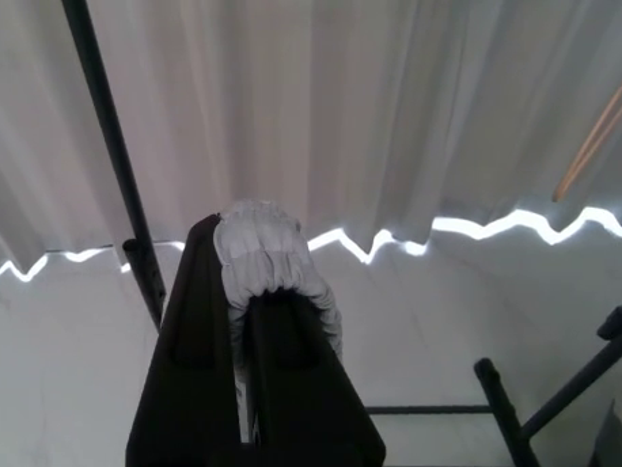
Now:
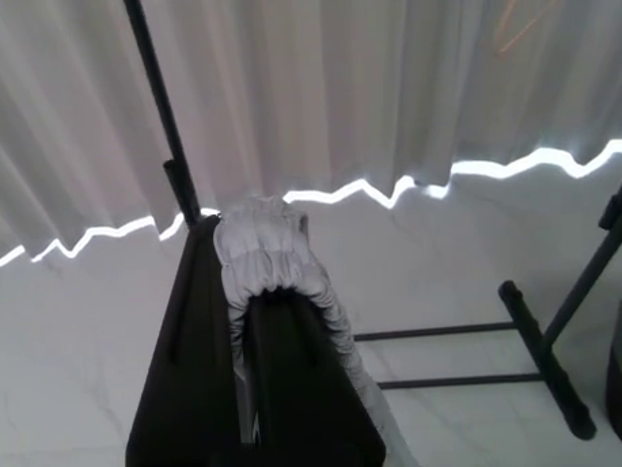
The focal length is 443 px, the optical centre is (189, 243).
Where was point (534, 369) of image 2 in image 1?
[510, 464]
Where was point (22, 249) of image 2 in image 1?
out of view
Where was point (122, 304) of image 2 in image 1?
[74, 349]
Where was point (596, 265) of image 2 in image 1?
[592, 376]
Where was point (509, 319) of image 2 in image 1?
[485, 402]
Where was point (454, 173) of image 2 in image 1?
[434, 229]
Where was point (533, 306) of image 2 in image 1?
[510, 390]
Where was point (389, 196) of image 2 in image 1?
[366, 250]
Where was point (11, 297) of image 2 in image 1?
out of view
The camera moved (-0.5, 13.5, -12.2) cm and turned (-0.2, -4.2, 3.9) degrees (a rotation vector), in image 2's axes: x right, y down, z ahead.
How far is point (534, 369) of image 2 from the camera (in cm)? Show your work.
Same point in image 1: (510, 464)
Lens distortion: small
Corrected for the turn = (510, 464) rotated by (0.2, 4.2, -3.9) degrees = (577, 451)
Parallax in y = 451 - 369 = 82 px
Pixels from centre = 451 - 243 = 208 px
Depth = (focal length * move down - pixels from centre * move ahead) / parallax = (443 * 13.5 - 208 * (-12.2)) / 82 = (5980.5 - (-2537.6)) / 82 = 8518.1 / 82 = 103.9 cm
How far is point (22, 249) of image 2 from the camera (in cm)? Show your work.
Same point in image 1: out of view, so can't triangulate
Depth by eye: about 179.4 cm
